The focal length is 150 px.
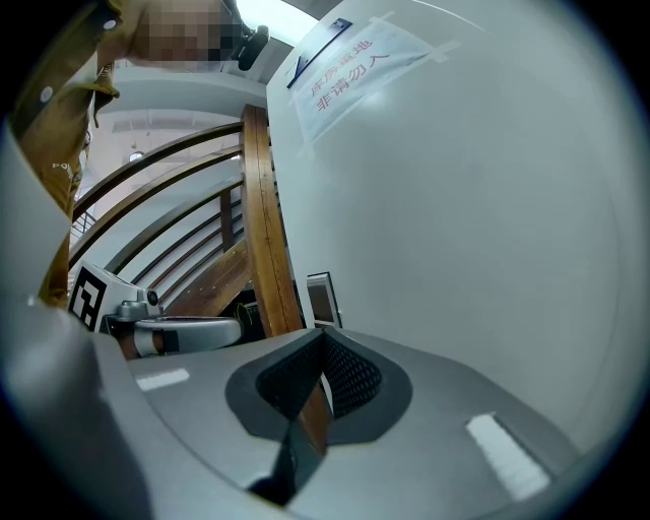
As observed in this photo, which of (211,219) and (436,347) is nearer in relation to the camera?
(436,347)

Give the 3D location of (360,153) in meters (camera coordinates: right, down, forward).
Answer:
(0.054, -0.163, 0.210)

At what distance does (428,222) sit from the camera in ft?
0.521

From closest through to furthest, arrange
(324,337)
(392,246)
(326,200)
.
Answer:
(324,337) → (392,246) → (326,200)

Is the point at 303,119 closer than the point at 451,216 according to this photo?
No

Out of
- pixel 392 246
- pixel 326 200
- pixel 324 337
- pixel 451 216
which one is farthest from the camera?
pixel 326 200

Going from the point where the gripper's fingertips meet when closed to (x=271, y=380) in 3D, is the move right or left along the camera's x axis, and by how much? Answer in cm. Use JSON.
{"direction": "left", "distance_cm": 1.8}

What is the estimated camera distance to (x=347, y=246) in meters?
0.250

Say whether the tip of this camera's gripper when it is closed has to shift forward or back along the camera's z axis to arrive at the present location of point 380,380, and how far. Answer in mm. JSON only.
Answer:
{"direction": "back", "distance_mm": 54}

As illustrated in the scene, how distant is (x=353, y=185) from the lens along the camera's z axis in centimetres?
22.7

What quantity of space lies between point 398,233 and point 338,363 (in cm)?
16.7

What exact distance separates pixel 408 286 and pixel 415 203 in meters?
0.106

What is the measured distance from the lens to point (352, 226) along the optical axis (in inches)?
9.41

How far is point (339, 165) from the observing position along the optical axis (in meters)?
0.241

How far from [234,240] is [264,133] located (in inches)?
58.25

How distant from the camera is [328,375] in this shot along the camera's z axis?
91mm

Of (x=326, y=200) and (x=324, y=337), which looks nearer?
(x=324, y=337)

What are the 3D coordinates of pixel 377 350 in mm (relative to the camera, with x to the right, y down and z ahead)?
(28, 50, 73)

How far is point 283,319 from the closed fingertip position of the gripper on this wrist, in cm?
60.3

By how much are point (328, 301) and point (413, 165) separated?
25.9 cm

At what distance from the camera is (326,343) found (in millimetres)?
96

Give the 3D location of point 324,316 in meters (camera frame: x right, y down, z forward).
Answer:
(-0.002, 0.120, 0.301)

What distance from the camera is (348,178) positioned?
232 millimetres

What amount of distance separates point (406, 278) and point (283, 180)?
1.208 feet

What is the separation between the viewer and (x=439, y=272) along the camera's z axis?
155 mm

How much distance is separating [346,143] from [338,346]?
0.285 meters

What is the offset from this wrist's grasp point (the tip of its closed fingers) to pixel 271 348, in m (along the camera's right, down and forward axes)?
(-0.023, -0.003, -0.032)
